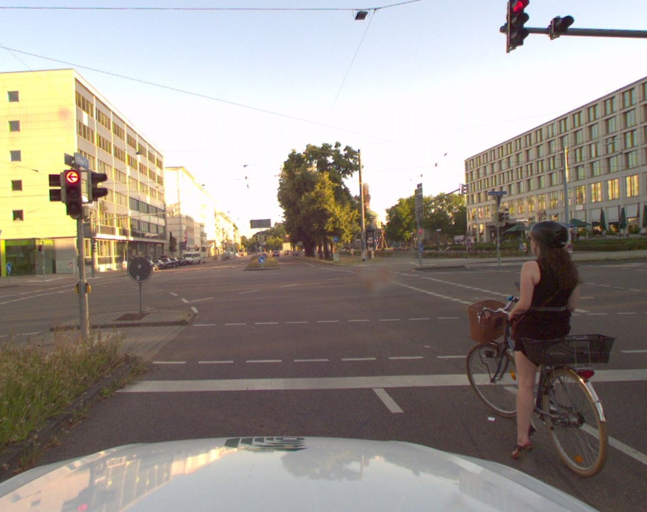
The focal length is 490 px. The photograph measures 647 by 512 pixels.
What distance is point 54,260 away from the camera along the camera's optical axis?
167 feet

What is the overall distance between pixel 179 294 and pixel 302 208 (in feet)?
164

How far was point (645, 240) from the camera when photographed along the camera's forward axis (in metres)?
57.0

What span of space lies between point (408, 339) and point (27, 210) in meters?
54.3

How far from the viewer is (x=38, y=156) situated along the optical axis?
50352 mm

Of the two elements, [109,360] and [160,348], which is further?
[160,348]

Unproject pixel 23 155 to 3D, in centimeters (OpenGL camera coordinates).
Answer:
(-3366, 1097, -5016)

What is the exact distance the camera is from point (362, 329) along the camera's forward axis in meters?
9.92

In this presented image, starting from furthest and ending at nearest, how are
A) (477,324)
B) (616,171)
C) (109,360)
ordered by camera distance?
(616,171)
(109,360)
(477,324)

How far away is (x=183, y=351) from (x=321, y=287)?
1256cm

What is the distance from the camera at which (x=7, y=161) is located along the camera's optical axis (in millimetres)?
50046

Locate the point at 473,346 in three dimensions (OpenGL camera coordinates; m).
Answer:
(1.37, -0.85, -4.94)

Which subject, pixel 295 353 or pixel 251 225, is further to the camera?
pixel 251 225

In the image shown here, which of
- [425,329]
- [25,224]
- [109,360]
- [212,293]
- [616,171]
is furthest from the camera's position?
[616,171]

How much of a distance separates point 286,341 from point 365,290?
10.1 meters

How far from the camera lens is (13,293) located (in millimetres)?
23546

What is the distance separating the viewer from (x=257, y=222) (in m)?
47.0

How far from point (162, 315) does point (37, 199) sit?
48626 millimetres

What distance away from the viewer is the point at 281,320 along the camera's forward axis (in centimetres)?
1142

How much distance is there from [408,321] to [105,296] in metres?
13.4

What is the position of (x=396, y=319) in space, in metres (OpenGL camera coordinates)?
(1.53, -1.42, -11.43)

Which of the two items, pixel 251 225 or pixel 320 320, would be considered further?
pixel 251 225

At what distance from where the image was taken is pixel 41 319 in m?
12.7
